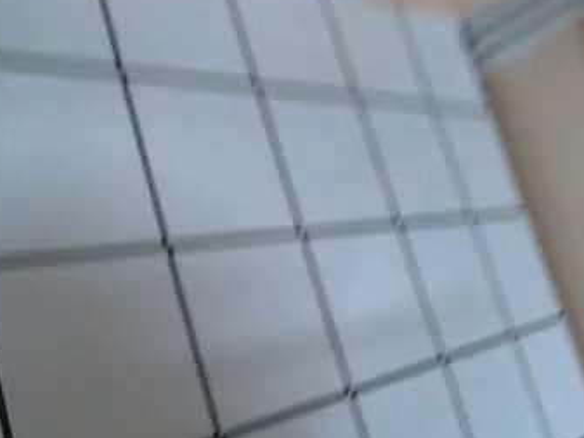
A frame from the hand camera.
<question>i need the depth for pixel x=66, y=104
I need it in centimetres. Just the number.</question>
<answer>34.1</answer>
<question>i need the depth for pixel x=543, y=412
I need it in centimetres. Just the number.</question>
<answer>53.4</answer>
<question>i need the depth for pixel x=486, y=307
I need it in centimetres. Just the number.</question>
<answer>53.1</answer>
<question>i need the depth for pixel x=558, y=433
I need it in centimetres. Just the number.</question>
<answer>53.9</answer>
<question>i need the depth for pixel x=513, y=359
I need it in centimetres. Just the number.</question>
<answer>53.2</answer>
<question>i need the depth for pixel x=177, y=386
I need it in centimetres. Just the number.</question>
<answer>32.6</answer>
